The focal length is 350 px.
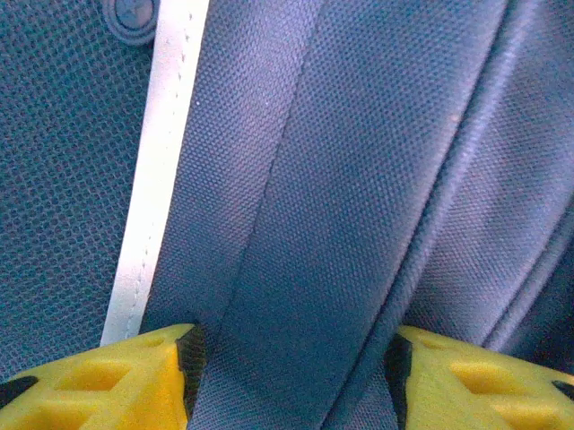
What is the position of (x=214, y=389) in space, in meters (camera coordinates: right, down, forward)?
(-0.021, 0.052, 0.102)

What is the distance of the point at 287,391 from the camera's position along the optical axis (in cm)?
9.4

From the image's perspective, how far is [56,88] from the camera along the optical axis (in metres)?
0.089

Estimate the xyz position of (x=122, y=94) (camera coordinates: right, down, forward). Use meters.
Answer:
(-0.042, -0.031, 0.088)

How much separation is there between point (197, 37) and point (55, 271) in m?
0.075

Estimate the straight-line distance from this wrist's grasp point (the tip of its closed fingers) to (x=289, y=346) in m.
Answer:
0.002

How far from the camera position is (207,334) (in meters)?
0.097

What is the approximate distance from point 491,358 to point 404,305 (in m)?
0.020

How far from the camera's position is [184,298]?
0.315ft

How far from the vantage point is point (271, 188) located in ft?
0.283

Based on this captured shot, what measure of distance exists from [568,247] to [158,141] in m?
0.104

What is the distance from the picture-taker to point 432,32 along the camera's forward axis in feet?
0.227

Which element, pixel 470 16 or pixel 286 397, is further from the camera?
pixel 286 397

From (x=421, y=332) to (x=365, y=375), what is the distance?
0.018m

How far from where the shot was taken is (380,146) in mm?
76

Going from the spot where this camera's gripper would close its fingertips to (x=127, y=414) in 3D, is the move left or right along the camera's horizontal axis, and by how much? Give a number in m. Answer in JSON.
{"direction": "left", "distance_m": 0.027}

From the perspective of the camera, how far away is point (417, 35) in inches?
2.76

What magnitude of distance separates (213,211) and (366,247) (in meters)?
0.039

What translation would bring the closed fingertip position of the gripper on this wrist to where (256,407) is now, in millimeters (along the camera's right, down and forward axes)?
(-10, 21, 6)

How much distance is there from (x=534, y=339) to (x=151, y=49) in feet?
0.407

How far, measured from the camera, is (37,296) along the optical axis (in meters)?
0.099

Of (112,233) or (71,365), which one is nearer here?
(71,365)

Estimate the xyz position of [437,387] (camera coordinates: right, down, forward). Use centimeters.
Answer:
(2.7, 3.1, 6.2)
